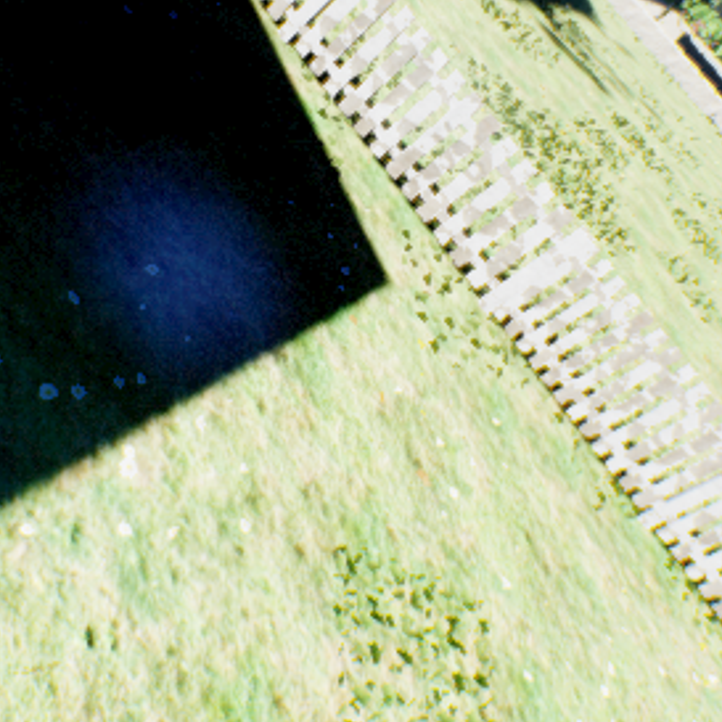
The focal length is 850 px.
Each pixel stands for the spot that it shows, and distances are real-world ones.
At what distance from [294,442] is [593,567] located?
3.21 meters

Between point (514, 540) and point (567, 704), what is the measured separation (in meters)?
1.08

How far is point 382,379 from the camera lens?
666 cm

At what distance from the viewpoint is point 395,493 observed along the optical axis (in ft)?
20.0

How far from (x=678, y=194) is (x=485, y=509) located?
1480 centimetres

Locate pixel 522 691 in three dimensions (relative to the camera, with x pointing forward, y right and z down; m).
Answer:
(6.03, 1.01, 2.01)

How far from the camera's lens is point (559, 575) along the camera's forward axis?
23.2ft

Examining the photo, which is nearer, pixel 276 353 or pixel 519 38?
pixel 276 353

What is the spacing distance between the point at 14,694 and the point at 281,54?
21.3 feet

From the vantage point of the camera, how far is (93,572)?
4156 mm

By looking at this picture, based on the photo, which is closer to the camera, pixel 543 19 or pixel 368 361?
pixel 368 361

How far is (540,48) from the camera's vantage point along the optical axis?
700 inches

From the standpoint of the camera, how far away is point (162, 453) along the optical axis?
4766mm

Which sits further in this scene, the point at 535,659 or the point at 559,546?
the point at 559,546

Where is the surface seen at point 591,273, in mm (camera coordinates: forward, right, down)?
(7985, 2142, -856)

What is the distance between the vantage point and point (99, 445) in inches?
177

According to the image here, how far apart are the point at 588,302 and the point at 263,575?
14.7ft

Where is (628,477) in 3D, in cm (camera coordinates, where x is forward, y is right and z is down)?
(850, 250, 100)

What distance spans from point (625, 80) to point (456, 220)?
1787 centimetres

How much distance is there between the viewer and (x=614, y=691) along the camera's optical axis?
22.3 ft

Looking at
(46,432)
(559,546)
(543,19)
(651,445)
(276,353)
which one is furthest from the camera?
(543,19)

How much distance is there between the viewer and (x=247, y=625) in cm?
466

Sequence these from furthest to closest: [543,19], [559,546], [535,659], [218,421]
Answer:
1. [543,19]
2. [559,546]
3. [535,659]
4. [218,421]
